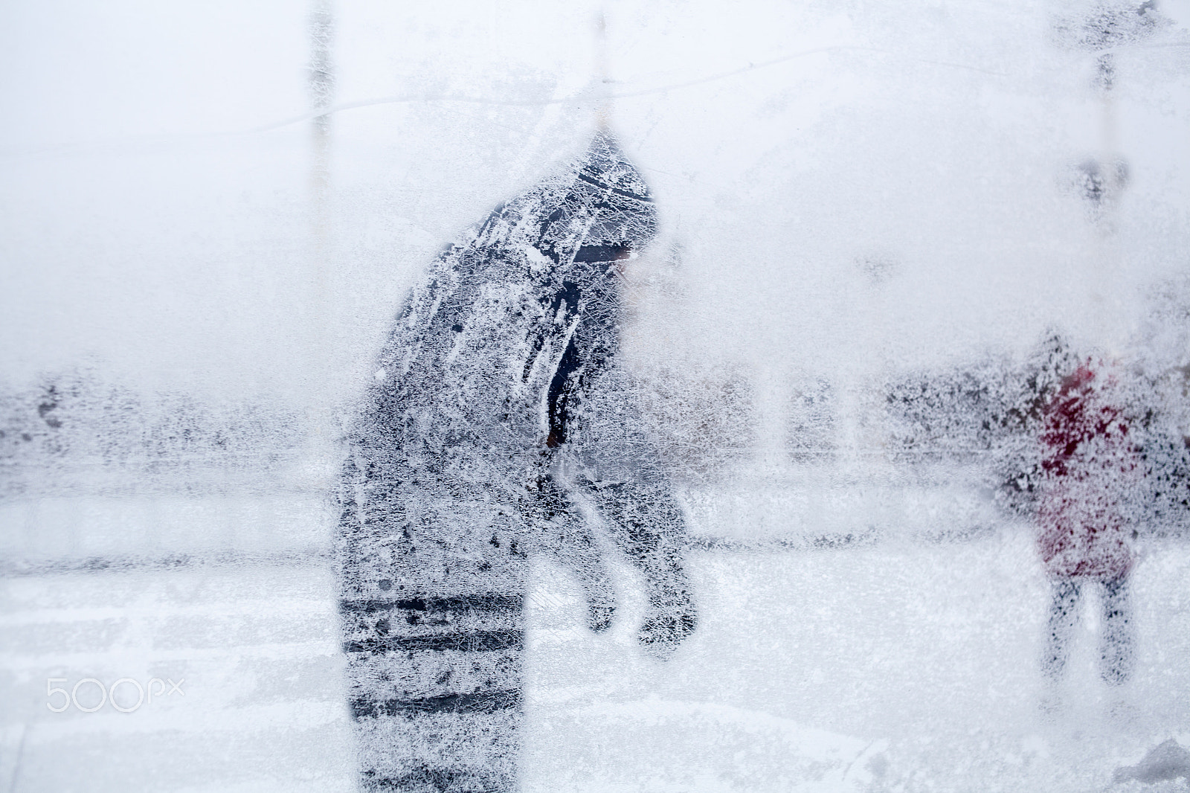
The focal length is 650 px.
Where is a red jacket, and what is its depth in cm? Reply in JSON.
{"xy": [1086, 479], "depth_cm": 243.6}
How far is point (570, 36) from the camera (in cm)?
248.0
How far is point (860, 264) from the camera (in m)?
2.46
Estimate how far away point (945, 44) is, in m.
2.55
